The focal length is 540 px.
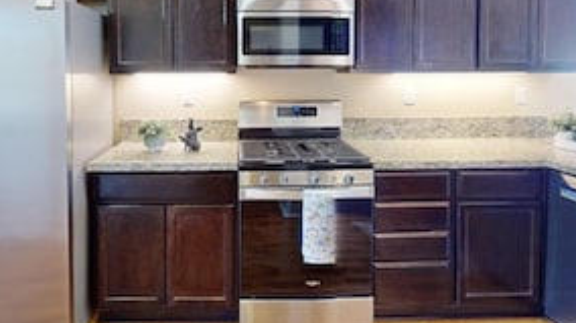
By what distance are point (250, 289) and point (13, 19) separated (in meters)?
1.81

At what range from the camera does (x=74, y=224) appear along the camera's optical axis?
269cm

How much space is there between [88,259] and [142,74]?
46.2 inches

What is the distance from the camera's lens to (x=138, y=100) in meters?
3.47

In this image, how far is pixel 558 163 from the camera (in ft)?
10.0

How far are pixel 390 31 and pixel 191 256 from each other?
1777 millimetres

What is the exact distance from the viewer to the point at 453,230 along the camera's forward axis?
3.15m

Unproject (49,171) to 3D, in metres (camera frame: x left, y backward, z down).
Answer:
(1.16, -2.53, 0.04)

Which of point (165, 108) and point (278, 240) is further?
point (165, 108)

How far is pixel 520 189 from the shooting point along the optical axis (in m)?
3.16

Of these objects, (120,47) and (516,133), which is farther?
(516,133)

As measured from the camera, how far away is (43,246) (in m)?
2.60

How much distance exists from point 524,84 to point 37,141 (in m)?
3.07

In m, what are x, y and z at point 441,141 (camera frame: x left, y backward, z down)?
(-0.99, -3.67, -0.16)

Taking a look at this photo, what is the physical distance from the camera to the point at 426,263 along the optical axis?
10.3 feet

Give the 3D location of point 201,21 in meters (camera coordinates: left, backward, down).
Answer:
(0.53, -3.14, -0.85)

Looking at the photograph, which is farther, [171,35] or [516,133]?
[516,133]

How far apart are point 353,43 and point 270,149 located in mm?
811

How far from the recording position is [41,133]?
2.49m

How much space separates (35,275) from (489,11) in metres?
2.97

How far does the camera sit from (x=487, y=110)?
3.74 m
